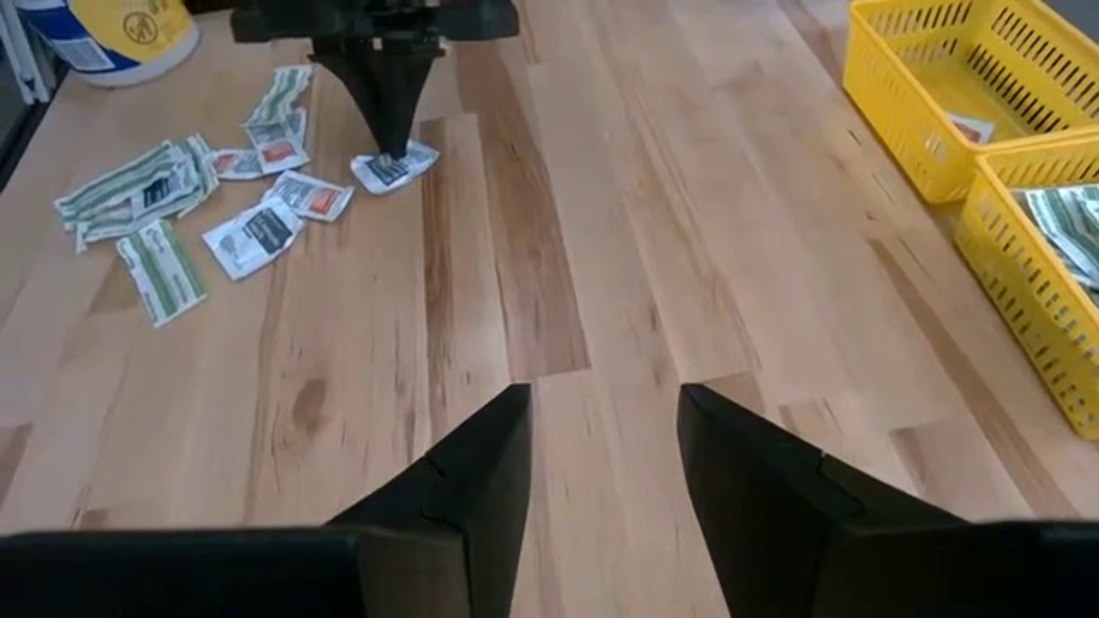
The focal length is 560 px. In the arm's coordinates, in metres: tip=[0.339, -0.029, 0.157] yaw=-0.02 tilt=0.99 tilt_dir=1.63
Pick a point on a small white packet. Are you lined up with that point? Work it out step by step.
Small white packet: at (253, 237)
Going straight down, the gripper lands at: (624, 568)
Error right in the image ~ -0.232 m
Error up in the image ~ 0.199 m
Image right, in the arm's axes = (cos(yaw), sin(yaw)) = (cos(-0.02), sin(-0.02)) = (1.000, -0.020)
Image up, in the arm's axes = (-sin(yaw), cos(yaw)) = (0.020, 1.000)
Move = error right * image right + error up * image up = -0.232 * (1.000, -0.020) + 0.199 * (0.020, 1.000) = (-0.228, 0.204) m
New position = tip + move = (0.339, -0.029) + (-0.228, 0.204) = (0.111, 0.175) m
Length of the move = sqrt((-0.228)**2 + 0.204**2) = 0.306 m
Lined up (within 0.02 m)? 0.306 >= 0.02, so no
